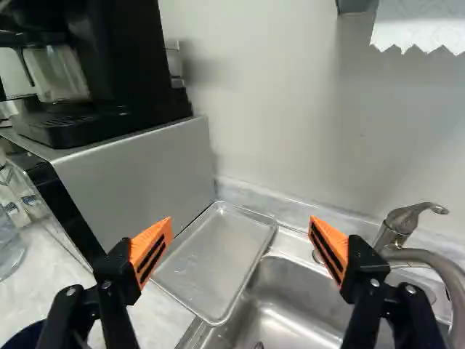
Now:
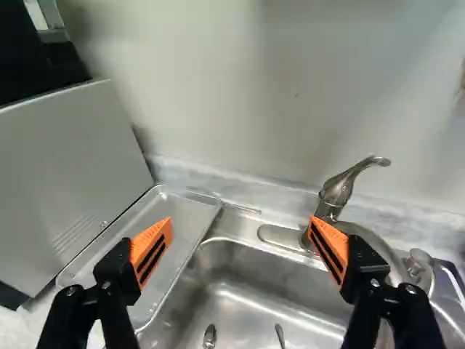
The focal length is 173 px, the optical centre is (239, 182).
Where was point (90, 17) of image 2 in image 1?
[196, 70]
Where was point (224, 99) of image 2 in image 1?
[294, 135]
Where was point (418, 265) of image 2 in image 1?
out of view
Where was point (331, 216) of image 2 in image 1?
[396, 244]
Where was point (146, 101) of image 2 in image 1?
[224, 132]
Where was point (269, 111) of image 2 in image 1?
[334, 147]
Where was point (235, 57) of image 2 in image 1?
[310, 104]
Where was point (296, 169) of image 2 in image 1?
[354, 199]
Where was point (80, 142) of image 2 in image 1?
[182, 160]
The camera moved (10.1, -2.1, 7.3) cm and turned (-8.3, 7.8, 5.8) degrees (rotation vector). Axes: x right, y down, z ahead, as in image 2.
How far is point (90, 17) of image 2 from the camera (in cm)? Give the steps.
Same point in image 1: (196, 70)
Lens distortion: too large to triangulate
Depth: about 35.8 cm
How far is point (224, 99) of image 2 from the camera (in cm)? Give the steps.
Same point in image 1: (294, 135)
Lens distortion: small
Corrected for the turn = (294, 135) rotated by (8.3, -7.8, -5.8) degrees = (265, 104)
Shift in x = 265 - 224 = 41 px
Pixels from centre = 265 - 239 = 26 px
Depth = (focal length * move right - pixels from centre * move ahead) / shift = (173 * 10.1 - 26 * 7.3) / 41 = (1747.3 - 189.8) / 41 = 1557.5 / 41 = 38.0 cm
